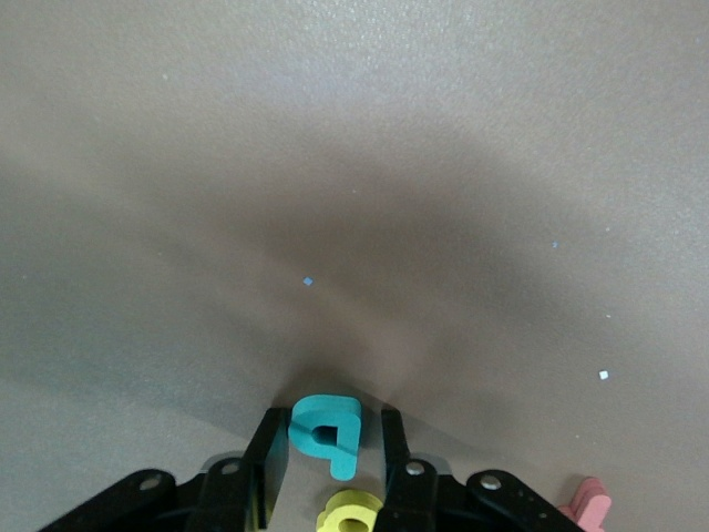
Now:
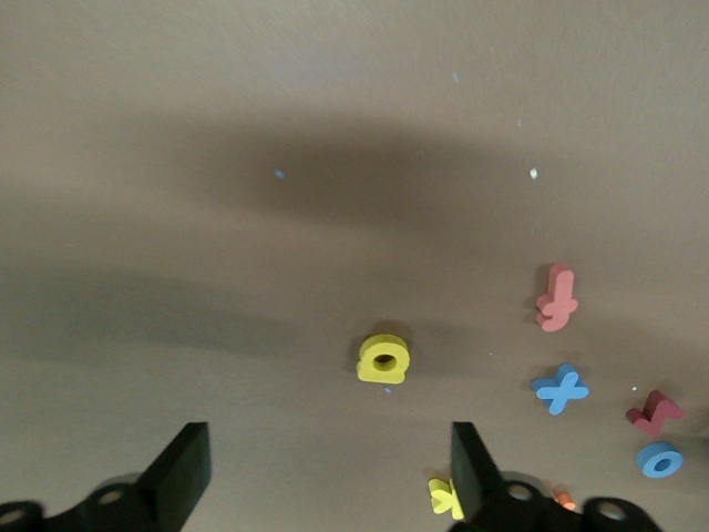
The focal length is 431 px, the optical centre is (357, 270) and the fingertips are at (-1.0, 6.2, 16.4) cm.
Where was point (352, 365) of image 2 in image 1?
[314, 513]
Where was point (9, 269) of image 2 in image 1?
out of view
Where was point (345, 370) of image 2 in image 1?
[303, 516]
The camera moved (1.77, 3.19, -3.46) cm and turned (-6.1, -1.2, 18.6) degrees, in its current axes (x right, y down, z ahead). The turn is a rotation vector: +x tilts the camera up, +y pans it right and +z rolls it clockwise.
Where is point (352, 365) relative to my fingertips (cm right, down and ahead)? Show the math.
Match in image 1: (314, 513)
Lens distortion: small
Corrected for the turn = (314, 513) rotated by (6.1, 1.2, -18.6) degrees = (393, 456)
Parallax in y = 456 − 365 = 91 px
Pixels from centre = 456 − 270 = 186 px
Depth = (focal length × move down − pixels from centre × move ahead) / parallax = (431 × 3.19 − 186 × (-3.46)) / 91 = (1374.89 − (-643.56)) / 91 = 2018.45 / 91 = 22.2 cm
Right of the camera = (x − centre x) × depth / focal length = (352 − 357) × 22.2 / 431 = -0.3 cm
Down from the camera = (y − centre y) × depth / focal length = (365 − 270) × 22.2 / 431 = 4.9 cm
From the fingertips = (right, down, depth) − fingertips = (-0.3, 4.9, 22.2) − (-1.0, 6.2, 16.4) = (0.7, -1.3, 5.8) cm
Would the fingertips close on that exact spot? no
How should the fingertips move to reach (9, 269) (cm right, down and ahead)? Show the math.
Match in image 1: out of view, so can't triangulate
Depth by eye ≈ 17.8 cm
Right of the camera ≈ -14.6 cm
Down from the camera ≈ 0.0 cm
From the fingertips = (right, down, depth) − fingertips = (-14.6, 0.0, 17.8) − (-1.0, 6.2, 16.4) = (-13.6, -6.2, 1.4) cm
Would the fingertips close on that exact spot? no
